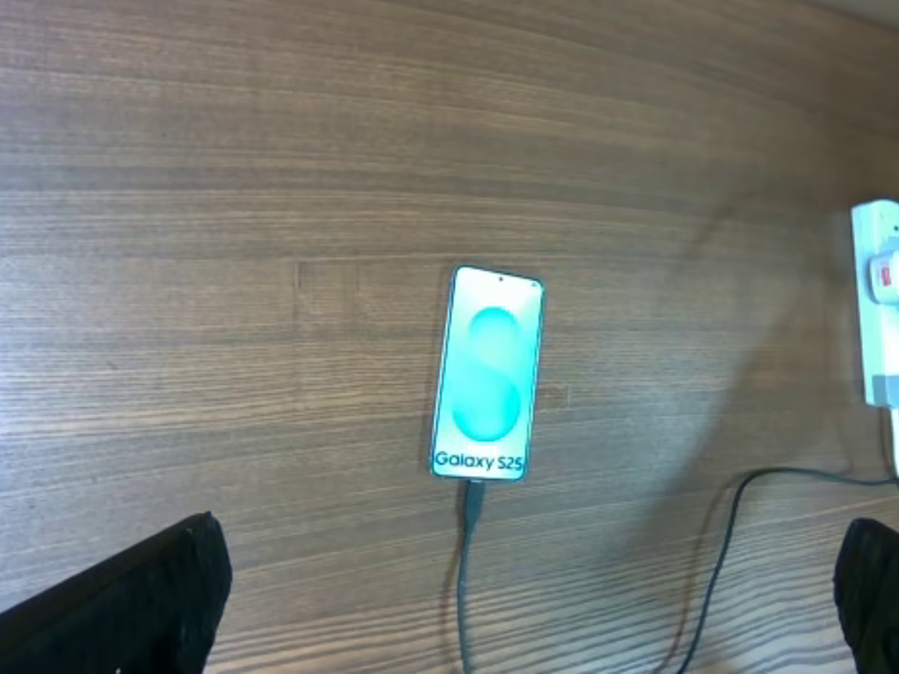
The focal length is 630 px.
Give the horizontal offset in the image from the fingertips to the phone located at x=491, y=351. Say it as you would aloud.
Left thirty-six millimetres
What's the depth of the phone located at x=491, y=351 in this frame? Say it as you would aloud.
Four hundred forty-three millimetres
